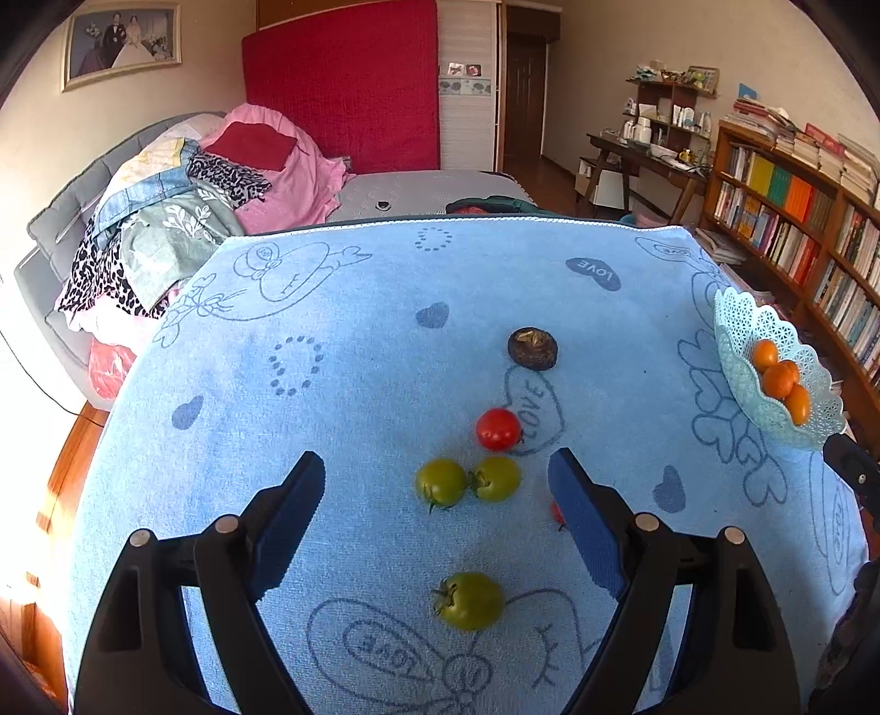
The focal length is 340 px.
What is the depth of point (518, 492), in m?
0.198
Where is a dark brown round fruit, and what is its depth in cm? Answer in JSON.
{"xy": [533, 348], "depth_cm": 25.8}
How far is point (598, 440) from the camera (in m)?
0.222
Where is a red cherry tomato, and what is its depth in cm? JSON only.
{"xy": [499, 430], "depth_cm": 20.8}
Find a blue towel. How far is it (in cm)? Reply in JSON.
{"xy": [358, 346], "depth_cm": 28.1}
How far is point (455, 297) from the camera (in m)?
0.330
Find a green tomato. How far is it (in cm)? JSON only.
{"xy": [468, 599], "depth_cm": 13.1}
